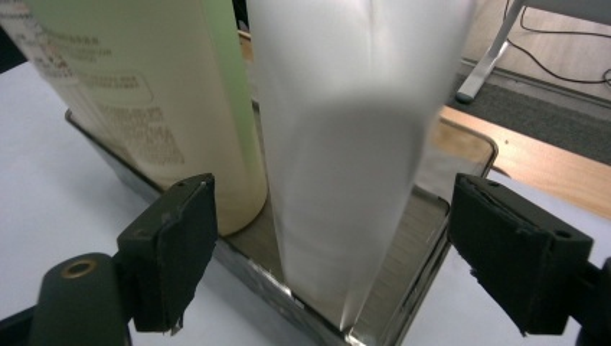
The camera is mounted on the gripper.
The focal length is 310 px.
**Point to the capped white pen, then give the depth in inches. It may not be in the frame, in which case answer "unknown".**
unknown

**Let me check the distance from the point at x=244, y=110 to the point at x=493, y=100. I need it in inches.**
55

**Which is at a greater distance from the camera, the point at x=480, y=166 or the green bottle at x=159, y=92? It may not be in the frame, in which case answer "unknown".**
point at x=480, y=166

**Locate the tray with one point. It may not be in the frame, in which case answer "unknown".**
x=404, y=287

